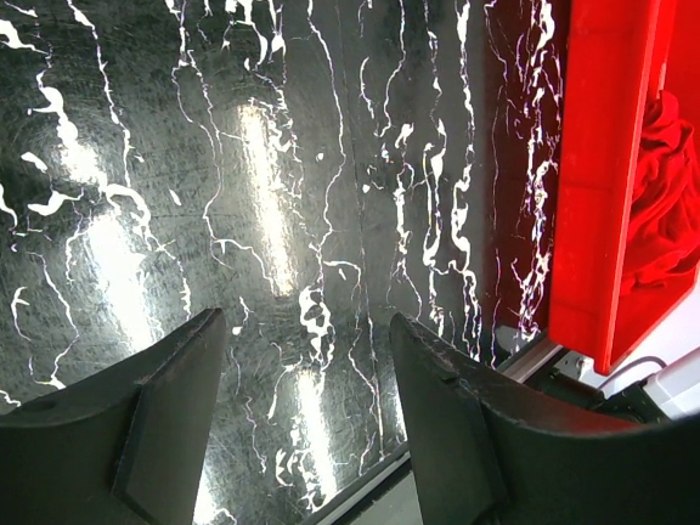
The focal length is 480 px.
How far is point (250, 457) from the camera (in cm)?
33.8
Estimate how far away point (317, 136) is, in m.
0.308
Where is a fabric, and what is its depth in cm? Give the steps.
Pixel: (664, 232)
Endpoints: (658, 285), (679, 118)
Span in the image = √((679 - 658)² + (285 - 118)²) = 168 px
True span ≈ 23.0 cm
Distance from the camera = focal length · true span / span in the image = 480 · 23.0 / 168 = 65.7 cm
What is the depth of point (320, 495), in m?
0.397
